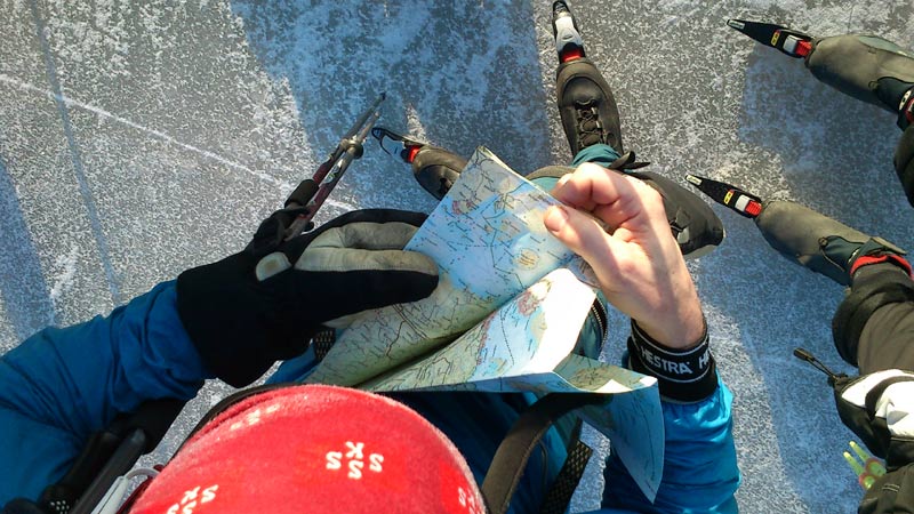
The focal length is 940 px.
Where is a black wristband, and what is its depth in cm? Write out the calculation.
Position in the image: (674, 367)
Endpoints: (628, 345), (716, 386)
Apparent size = sqrt((716 - 628)^2 + (386 - 345)^2) = 97 px
Real size ≈ 8.7 cm
Depth = focal length * real size / apparent size = 940 * 8.7 / 97 = 84.3 cm
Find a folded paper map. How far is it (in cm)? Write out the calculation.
Position in the image: (502, 316)
Endpoints: (409, 248), (663, 433)
Apparent size = sqrt((663 - 409)^2 + (433 - 248)^2) = 314 px
Real size ≈ 27.5 cm
Depth = focal length * real size / apparent size = 940 * 27.5 / 314 = 82.3 cm
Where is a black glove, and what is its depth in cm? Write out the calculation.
Position in the image: (301, 294)
Endpoints: (189, 332), (424, 218)
Apparent size = sqrt((424 - 189)^2 + (332 - 218)^2) = 261 px
Real size ≈ 24.8 cm
Depth = focal length * real size / apparent size = 940 * 24.8 / 261 = 89.3 cm
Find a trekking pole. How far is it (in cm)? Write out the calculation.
Position in the image: (330, 171)
Endpoints: (286, 239), (385, 94)
Apparent size = sqrt((385 - 286)^2 + (239 - 94)^2) = 176 px
Real size ≈ 20.9 cm
Depth = focal length * real size / apparent size = 940 * 20.9 / 176 = 111.6 cm
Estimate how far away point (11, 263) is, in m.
1.47
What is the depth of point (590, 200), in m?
0.80
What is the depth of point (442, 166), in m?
1.29
